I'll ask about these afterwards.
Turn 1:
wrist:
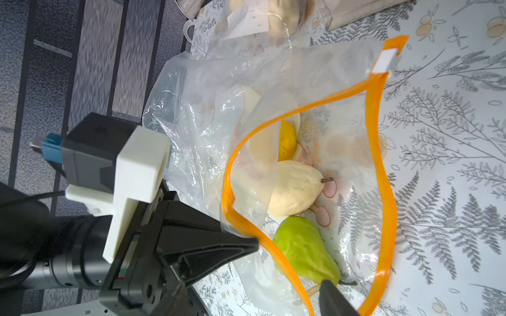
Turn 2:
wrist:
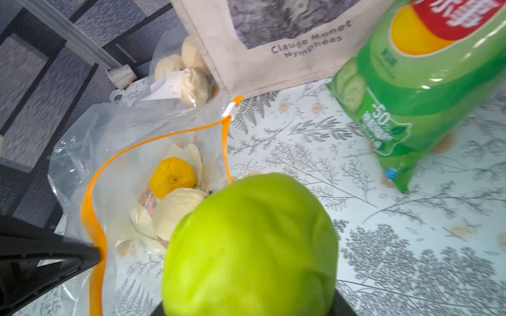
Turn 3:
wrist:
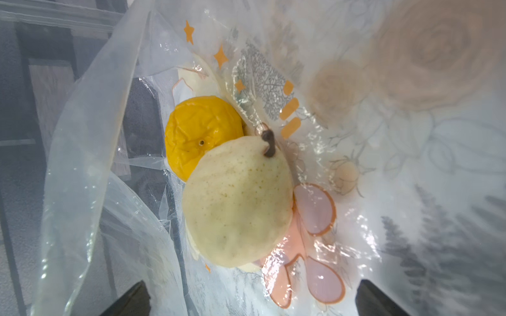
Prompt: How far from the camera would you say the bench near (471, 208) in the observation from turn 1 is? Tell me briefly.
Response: Close to 192 mm.

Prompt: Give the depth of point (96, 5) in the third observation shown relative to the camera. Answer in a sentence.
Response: Its depth is about 543 mm.

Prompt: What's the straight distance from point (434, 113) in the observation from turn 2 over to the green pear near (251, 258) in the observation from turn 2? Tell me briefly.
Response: Around 192 mm, point to point.

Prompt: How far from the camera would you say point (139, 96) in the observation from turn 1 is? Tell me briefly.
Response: 677 mm or so.

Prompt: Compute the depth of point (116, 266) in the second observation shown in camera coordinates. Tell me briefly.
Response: 386 mm or so.

